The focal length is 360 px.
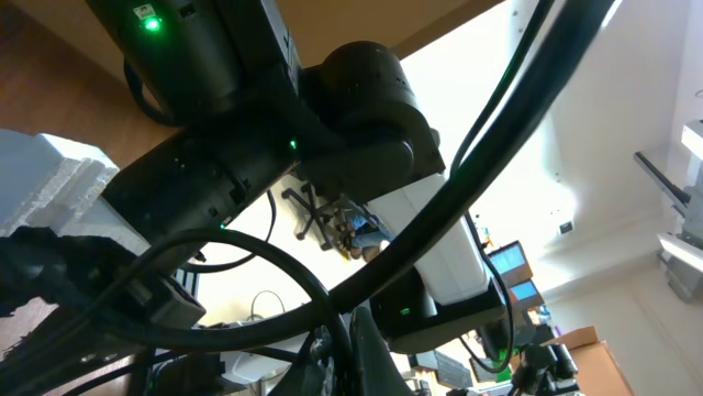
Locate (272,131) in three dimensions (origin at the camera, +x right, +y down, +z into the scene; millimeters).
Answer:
(-43, -36, 191)

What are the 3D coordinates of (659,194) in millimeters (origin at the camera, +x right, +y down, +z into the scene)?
(3080, -45, 3535)

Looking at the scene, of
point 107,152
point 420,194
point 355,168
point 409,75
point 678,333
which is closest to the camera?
point 355,168

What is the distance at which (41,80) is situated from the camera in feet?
1.869

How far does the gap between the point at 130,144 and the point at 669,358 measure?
17.018 ft

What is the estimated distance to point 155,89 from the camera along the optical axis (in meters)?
0.154

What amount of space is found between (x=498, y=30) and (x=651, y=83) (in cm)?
135.1

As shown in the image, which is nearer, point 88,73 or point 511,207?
point 88,73

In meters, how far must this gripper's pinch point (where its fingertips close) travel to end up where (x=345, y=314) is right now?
0.009

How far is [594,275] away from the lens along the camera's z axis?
4.238 meters

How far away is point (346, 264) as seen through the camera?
10.373 feet

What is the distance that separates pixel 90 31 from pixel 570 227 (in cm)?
433.6

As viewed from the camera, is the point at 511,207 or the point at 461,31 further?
the point at 511,207

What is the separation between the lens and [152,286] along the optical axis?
0.152 meters

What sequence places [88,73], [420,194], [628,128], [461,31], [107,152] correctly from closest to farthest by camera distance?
[420,194]
[107,152]
[88,73]
[461,31]
[628,128]

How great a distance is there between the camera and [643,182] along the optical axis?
3391 millimetres

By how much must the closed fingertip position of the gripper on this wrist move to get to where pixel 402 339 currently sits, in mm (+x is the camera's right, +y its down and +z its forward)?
(50, 104, 252)

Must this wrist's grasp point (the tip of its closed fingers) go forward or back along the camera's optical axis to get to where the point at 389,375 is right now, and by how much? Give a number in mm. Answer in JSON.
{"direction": "back", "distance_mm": 34}

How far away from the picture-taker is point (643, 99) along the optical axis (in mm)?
2736

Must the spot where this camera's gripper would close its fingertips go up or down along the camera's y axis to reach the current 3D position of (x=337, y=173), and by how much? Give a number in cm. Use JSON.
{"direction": "up", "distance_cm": 4.6}

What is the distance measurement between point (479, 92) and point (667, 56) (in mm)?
1303

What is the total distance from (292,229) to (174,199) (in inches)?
100.03

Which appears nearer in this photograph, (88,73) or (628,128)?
(88,73)

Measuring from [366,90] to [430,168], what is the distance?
0.180 ft

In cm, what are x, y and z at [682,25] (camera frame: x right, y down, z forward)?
(218.8, -114.3, 234.5)

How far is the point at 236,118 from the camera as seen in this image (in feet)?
0.600

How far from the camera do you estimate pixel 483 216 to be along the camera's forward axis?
3.659 metres
